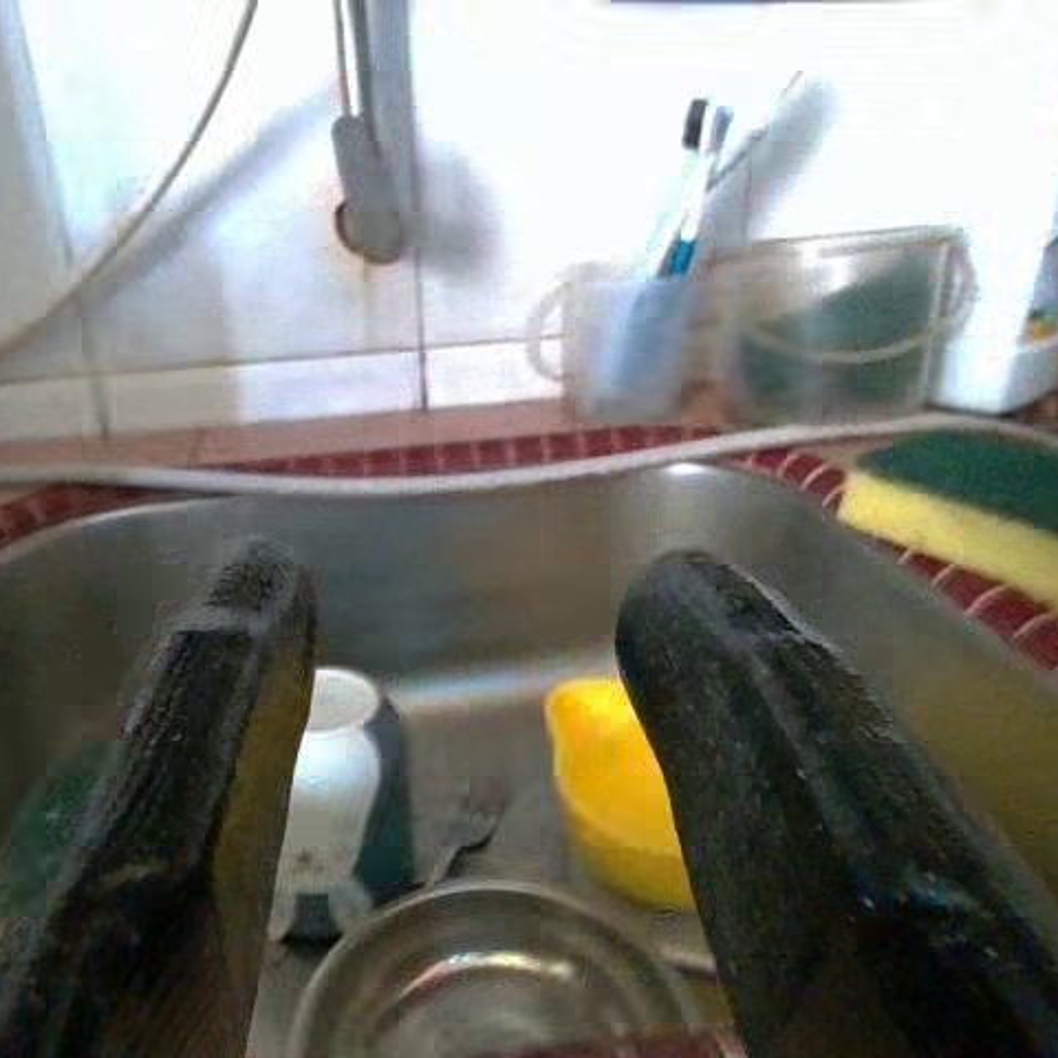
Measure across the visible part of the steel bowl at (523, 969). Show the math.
True span ≈ 13.3 cm
Endpoints: (318, 969), (671, 969)
Span in the image = 671 - 318 = 353 px
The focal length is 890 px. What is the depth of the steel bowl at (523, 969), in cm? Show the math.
Depth = focal length * true span / span in the image = 890 * 13.3 / 353 = 33.5 cm
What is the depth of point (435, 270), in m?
0.51
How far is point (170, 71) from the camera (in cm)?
44.9
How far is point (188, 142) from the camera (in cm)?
43.4
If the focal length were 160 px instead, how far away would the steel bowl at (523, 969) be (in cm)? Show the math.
Depth = focal length * true span / span in the image = 160 * 13.3 / 353 = 6.0 cm
